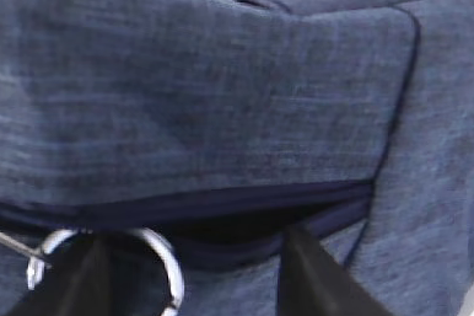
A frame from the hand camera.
1. Tell me how to nudge the arm so it's aiming right at the bag @ (x=214, y=71). I need it in centimetres.
Right by 0.5 centimeters / up by 3.7 centimeters.
2. Tell me the along-axis distance from the gripper's tips to the bag @ (x=214, y=71). I need it in centimetres.
1.3 centimeters.
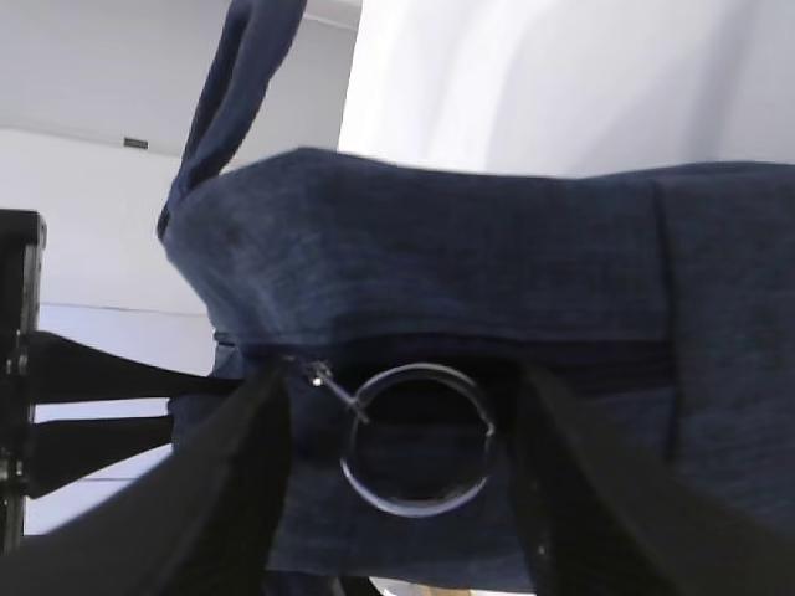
3. Tell me how to nudge the arm so it's aiming right at the looped navy handle @ (x=261, y=27). I need it in centimetres.
Left by 3.4 centimeters / up by 6.6 centimeters.
4. Tell me the along-axis distance from the gripper's tips to the bag @ (x=641, y=286). I need it in centimetres.
2.7 centimeters.
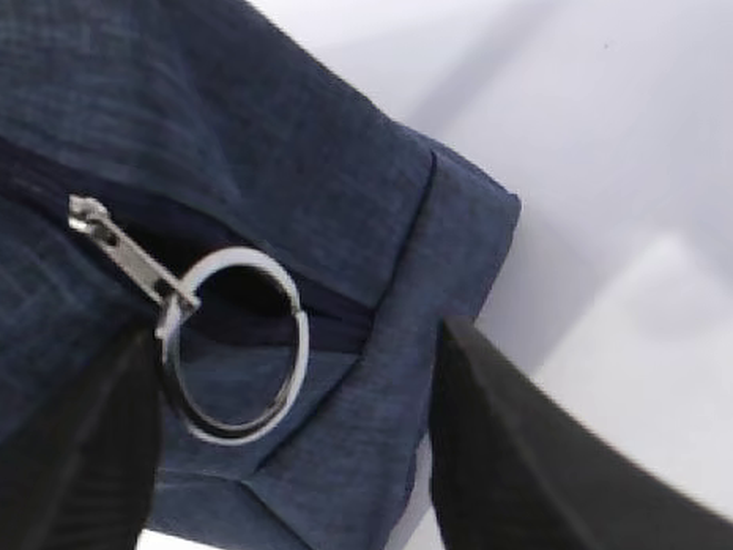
5. Tell me how to nudge the arm so it's aiming right at the bag @ (x=13, y=46). I need it in centimetres.
Left by 4.1 centimeters / up by 4.7 centimeters.
6. Tell me the along-axis distance from the gripper's tips to the bag @ (x=13, y=46). I need it in centimetres.
1.9 centimeters.
